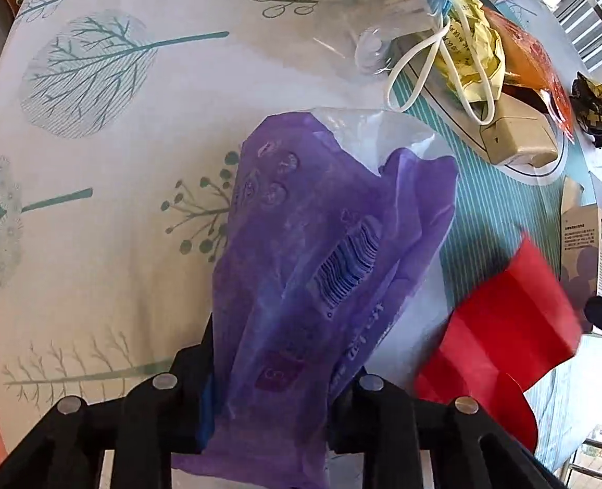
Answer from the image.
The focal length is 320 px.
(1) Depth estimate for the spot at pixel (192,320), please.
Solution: 12.0 cm.
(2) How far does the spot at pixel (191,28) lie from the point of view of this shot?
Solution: 14.0 cm.
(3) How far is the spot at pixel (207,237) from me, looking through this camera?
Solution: 12.7 cm.
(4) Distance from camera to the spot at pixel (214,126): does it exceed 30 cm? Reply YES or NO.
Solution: NO.
